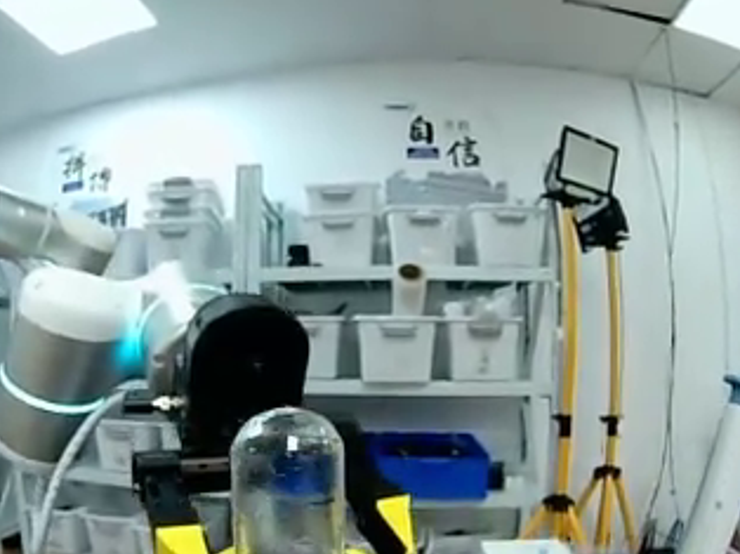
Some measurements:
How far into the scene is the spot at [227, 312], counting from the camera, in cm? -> 25.3
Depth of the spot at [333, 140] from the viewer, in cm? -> 249.6
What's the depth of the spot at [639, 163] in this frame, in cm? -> 238.9
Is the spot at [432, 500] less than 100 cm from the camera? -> nope
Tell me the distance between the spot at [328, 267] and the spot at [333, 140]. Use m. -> 0.937
